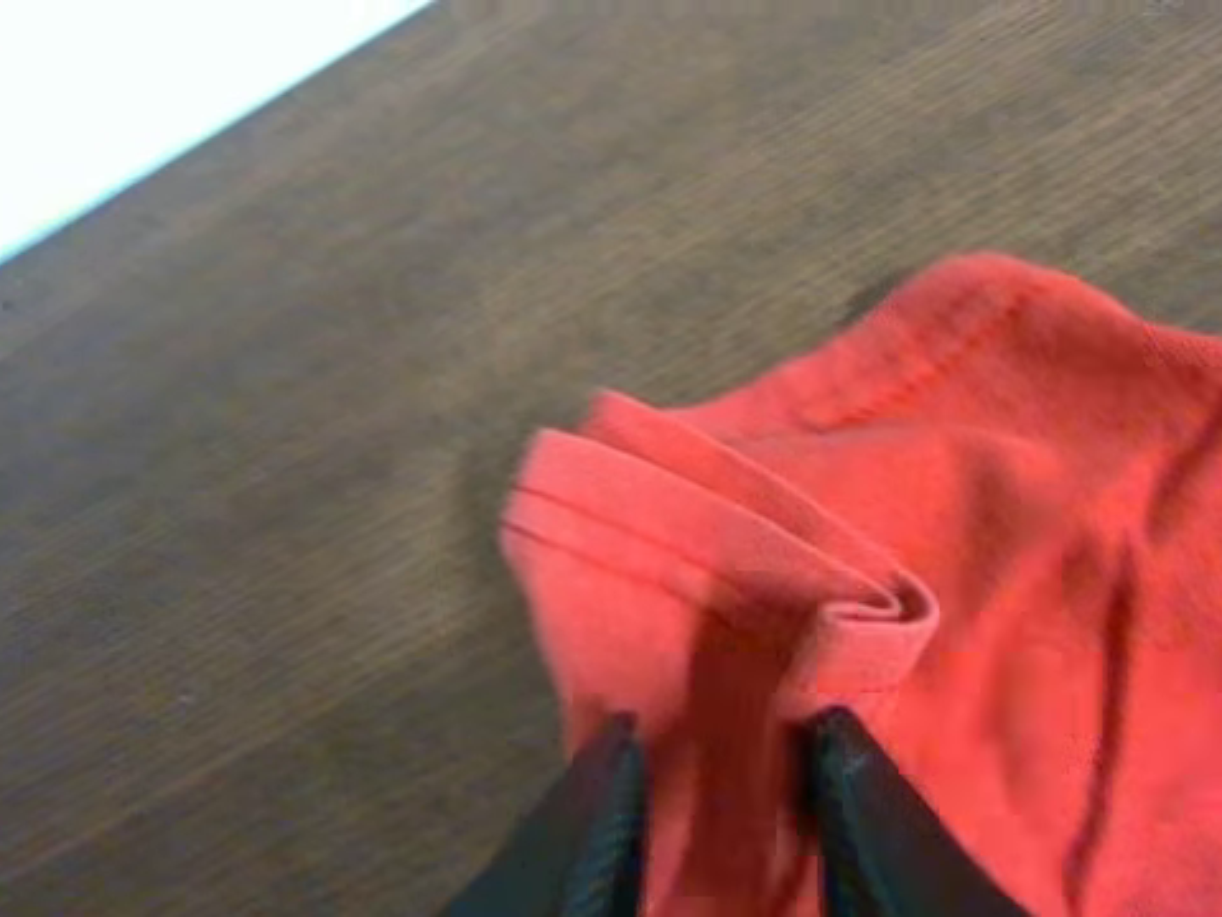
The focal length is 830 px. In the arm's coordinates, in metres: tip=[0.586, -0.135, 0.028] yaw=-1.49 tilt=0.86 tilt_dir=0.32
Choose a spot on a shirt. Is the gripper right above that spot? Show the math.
Shirt: pixel (724, 742)
Going straight down, the gripper lands at: (749, 755)
Gap right in the image: about -0.004 m
Gap up in the image: about 0.001 m
Image right, in the arm's axes = (cos(yaw), sin(yaw)) = (cos(-1.49), sin(-1.49)) = (0.081, -0.997)
Image up, in the arm's axes = (-sin(yaw), cos(yaw)) = (0.997, 0.081)
Move = gap right * image right + gap up * image up = -0.004 * (0.081, -0.997) + 0.001 * (0.997, 0.081) = (0.001, 0.004) m
New position = tip + move = (0.586, -0.135) + (0.001, 0.004) = (0.587, -0.131) m
Length of the move = sqrt(0.001^2 + 0.004^2) = 0.004 m
Lined up (within 0.02 m)? 0.004 < 0.02, so yes
